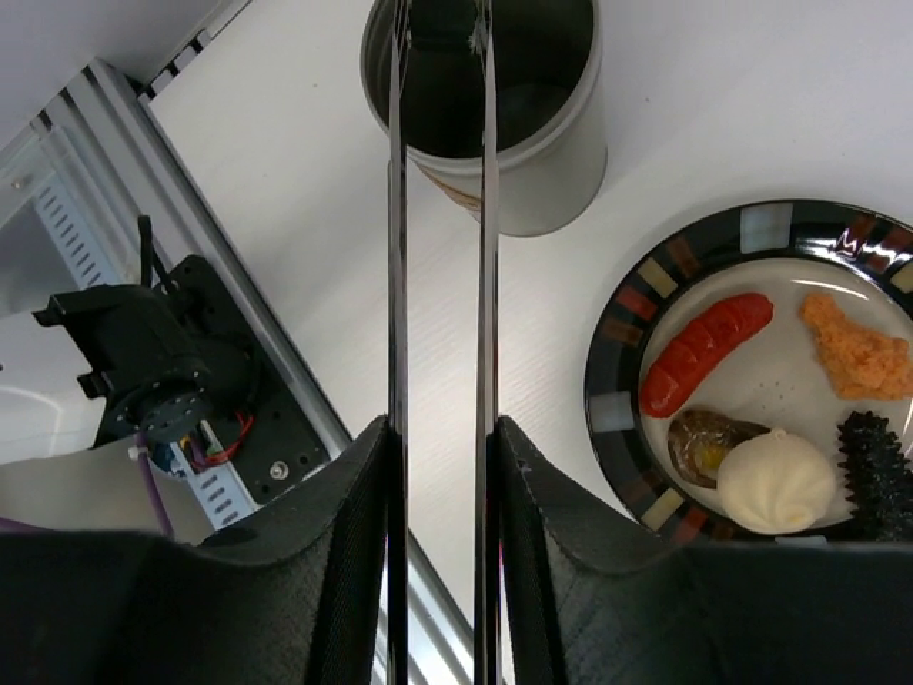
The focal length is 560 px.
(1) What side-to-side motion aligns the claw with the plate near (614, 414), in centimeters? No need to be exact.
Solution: Looks like 10 cm right.
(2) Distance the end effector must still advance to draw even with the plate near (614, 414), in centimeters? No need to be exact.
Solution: Roughly 11 cm.
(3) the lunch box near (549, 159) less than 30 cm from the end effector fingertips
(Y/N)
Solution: Y
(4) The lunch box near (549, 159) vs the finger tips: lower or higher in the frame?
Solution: In the frame, the lunch box near (549, 159) appears higher than the finger tips.
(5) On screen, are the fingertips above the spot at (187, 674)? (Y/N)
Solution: Y.
